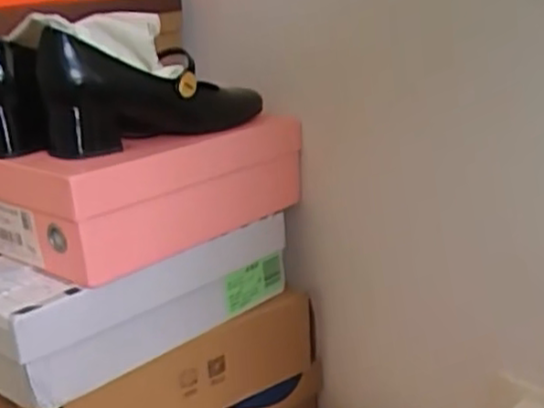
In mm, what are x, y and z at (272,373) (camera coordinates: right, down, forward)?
(1, 197, 785)

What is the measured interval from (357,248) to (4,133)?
44.0 cm

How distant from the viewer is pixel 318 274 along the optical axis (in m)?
0.845

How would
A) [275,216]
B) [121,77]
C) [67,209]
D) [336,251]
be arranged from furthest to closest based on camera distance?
[336,251]
[275,216]
[121,77]
[67,209]

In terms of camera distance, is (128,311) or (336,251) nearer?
(128,311)

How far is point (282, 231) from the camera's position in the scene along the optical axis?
0.783 m

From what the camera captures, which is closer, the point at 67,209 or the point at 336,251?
the point at 67,209

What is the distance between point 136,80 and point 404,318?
46.4cm

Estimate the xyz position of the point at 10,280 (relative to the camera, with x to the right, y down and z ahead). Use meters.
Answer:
(-0.231, 0.068, 0.621)

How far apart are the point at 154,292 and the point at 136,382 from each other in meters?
0.091

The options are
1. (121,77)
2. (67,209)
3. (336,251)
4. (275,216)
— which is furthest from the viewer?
(336,251)

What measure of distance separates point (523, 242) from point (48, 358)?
0.570 metres

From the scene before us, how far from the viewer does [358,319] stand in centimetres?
88.4

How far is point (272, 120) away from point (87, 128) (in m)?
0.193

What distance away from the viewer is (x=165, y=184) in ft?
2.073

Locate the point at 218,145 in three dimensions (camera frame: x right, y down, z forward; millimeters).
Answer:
(-52, -57, 694)

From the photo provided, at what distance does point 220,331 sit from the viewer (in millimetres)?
729

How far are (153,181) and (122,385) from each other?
195mm

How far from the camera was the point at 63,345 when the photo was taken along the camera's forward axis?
584 mm

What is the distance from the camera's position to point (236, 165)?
709 millimetres

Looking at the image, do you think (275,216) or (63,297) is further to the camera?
(275,216)

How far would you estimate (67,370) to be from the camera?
0.589 meters

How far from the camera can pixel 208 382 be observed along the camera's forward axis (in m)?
0.730
